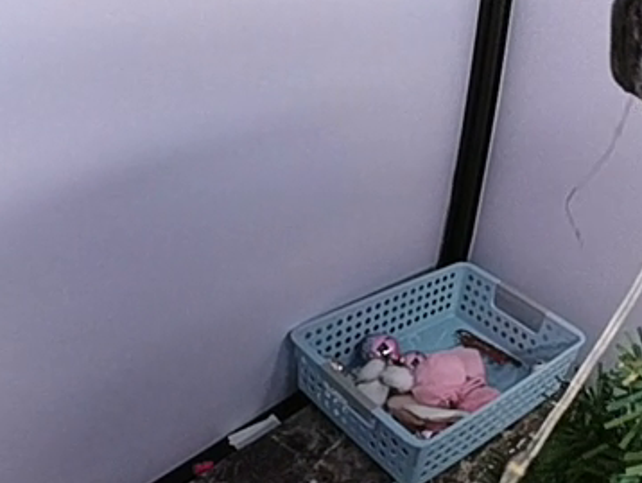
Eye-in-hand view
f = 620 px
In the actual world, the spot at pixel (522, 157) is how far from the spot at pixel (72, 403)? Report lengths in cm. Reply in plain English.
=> The direct distance between the spot at pixel (522, 157) and the spot at pixel (72, 403) works out to 60 cm.
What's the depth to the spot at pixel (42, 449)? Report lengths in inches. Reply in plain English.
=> The range from the camera to the spot at pixel (42, 449) is 18 in.
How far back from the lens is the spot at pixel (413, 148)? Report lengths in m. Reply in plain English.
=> The camera is separated from the spot at pixel (413, 148) by 0.72 m.
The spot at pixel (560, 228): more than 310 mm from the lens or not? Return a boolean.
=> true
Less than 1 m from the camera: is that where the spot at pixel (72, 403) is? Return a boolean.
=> true
